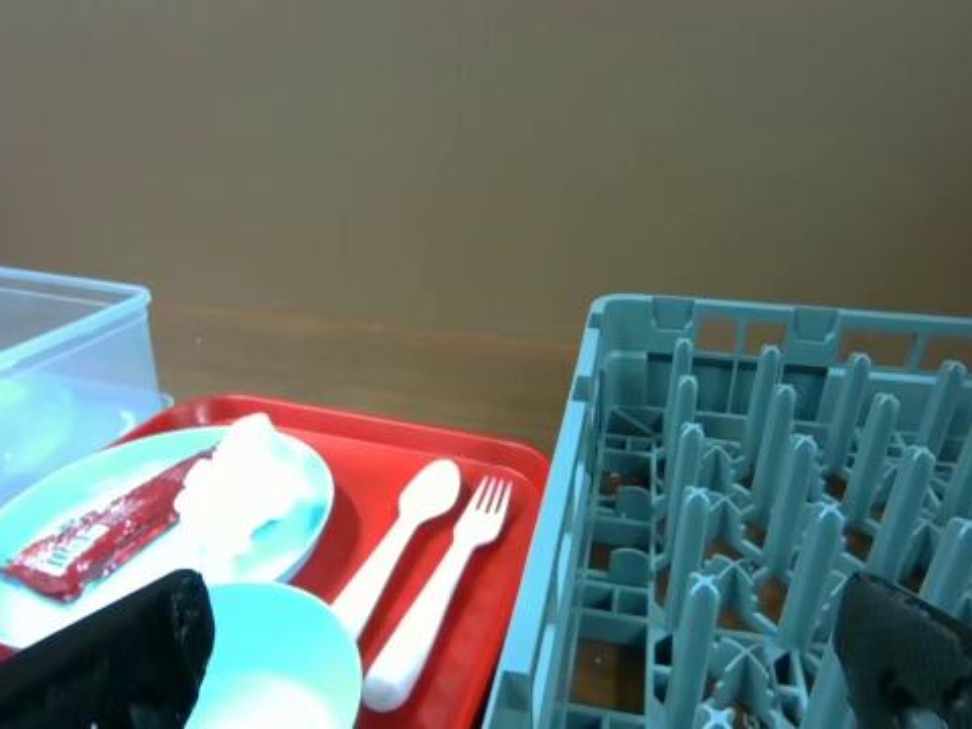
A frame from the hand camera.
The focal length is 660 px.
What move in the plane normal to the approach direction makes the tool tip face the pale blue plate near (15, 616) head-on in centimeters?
Left: 25.0 cm / down: 17.4 cm.
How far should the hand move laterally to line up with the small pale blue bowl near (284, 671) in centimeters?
Left: 10.2 cm.
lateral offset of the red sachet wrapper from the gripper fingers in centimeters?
Left: 23.8 cm.
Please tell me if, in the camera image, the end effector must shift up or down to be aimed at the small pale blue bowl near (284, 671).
Down.
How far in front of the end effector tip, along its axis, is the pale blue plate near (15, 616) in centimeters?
16.4 cm.
